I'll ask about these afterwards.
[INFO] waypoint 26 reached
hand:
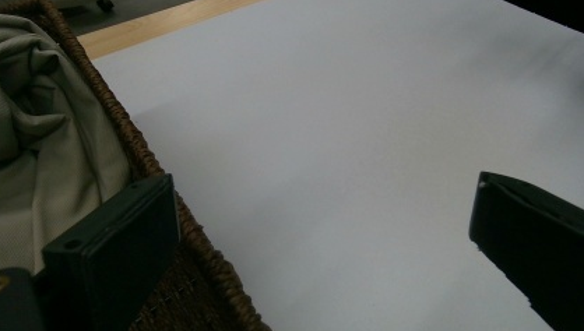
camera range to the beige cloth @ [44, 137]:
7 inches
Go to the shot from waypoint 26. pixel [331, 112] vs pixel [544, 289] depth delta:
10 inches
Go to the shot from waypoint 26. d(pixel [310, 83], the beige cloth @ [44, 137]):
10 inches
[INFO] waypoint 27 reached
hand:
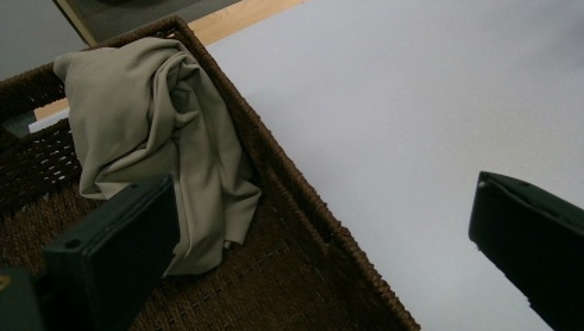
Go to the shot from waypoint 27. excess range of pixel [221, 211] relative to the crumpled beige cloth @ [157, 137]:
2 inches
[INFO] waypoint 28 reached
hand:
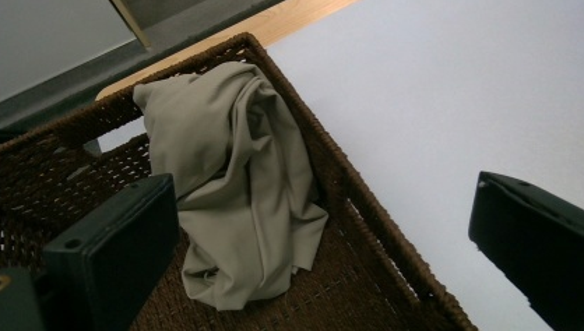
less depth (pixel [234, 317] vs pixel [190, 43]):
pixel [234, 317]
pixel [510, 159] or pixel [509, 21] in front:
pixel [510, 159]
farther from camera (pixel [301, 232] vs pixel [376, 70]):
pixel [376, 70]
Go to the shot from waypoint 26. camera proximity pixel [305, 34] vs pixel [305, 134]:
pixel [305, 134]
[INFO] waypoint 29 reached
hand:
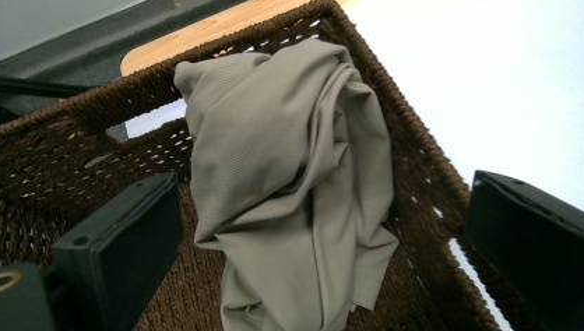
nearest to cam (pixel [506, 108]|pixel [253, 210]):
pixel [253, 210]
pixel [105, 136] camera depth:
8 inches
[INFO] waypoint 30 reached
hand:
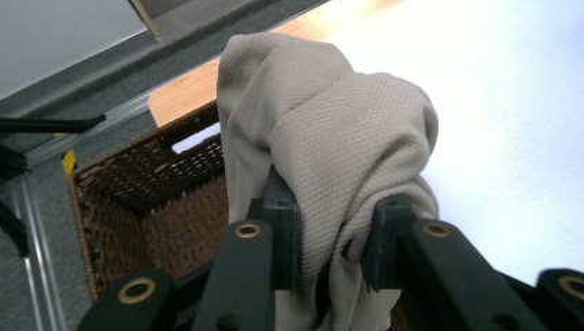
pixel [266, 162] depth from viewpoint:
5 inches
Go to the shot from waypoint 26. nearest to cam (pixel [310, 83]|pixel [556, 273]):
pixel [556, 273]
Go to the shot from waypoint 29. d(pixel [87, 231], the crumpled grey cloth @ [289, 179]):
4 inches
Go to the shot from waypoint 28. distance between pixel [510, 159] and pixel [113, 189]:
16 inches
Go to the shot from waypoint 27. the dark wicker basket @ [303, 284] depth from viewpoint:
10 inches
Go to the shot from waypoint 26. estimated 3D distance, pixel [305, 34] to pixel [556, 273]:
16 inches
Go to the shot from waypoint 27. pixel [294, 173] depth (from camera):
7 inches
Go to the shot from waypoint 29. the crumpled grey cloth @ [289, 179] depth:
6 inches
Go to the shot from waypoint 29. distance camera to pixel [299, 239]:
7 inches
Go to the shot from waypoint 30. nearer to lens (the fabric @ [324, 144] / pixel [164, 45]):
the fabric @ [324, 144]
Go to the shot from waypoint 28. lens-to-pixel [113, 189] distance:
12 inches
